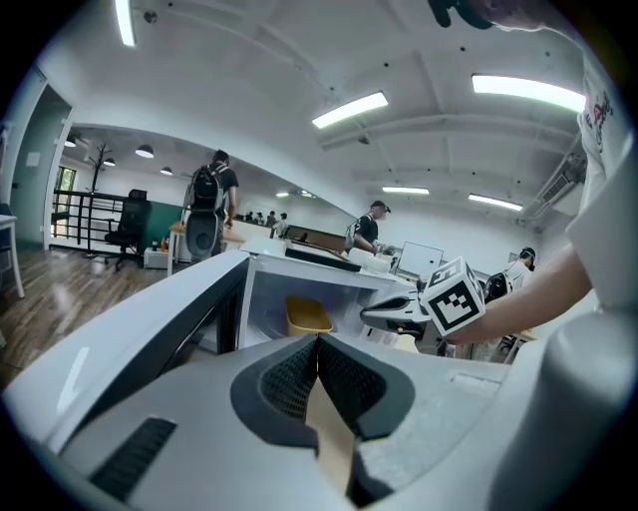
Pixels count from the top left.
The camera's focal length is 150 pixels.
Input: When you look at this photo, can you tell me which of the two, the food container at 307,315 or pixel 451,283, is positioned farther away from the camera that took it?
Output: The food container at 307,315.
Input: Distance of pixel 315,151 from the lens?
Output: 331.7 centimetres.
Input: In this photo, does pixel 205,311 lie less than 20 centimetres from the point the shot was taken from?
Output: Yes.
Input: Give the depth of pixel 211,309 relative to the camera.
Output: 10.9 centimetres.
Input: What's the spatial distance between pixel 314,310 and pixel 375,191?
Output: 548.6 centimetres.
